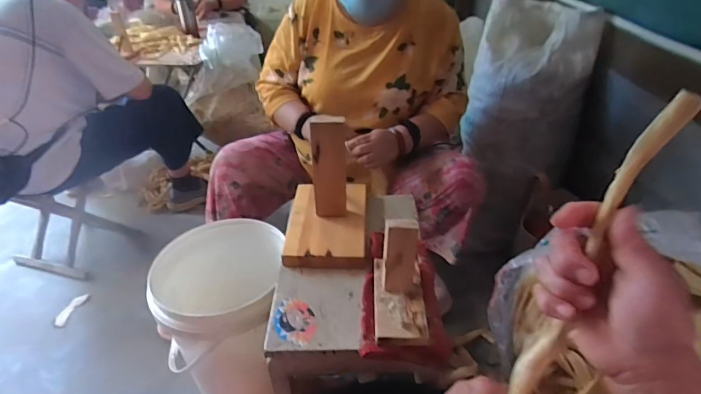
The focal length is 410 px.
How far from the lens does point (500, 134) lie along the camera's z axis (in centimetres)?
105.1

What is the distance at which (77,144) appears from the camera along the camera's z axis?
117.1 centimetres

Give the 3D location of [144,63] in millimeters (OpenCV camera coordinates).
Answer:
(-799, -518, 1589)

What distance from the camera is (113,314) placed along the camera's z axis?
1.125 metres

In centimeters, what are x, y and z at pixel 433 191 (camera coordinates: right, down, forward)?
(17.9, -1.3, 89.9)

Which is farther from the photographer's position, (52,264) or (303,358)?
(52,264)

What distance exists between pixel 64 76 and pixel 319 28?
743 millimetres

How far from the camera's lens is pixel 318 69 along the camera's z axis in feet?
3.223

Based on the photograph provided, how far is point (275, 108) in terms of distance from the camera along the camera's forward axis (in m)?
1.014

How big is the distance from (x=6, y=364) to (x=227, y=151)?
2.528 feet

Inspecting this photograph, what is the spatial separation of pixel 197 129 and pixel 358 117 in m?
0.750

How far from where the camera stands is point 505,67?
1105mm

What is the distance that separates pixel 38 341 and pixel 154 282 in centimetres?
56.2

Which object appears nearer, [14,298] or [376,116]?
[376,116]

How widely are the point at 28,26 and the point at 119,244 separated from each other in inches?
26.24

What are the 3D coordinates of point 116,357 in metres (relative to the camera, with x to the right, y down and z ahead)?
(-0.585, 0.399, 1.029)

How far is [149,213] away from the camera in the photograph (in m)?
1.515

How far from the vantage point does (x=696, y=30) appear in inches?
33.93

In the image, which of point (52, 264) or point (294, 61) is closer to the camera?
point (294, 61)

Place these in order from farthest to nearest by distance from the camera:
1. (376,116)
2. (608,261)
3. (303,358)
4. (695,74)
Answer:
(376,116) > (695,74) > (303,358) > (608,261)

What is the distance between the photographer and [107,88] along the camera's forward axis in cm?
121.3

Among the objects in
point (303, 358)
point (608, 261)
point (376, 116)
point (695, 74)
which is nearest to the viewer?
point (608, 261)

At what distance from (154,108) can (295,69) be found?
0.587 metres
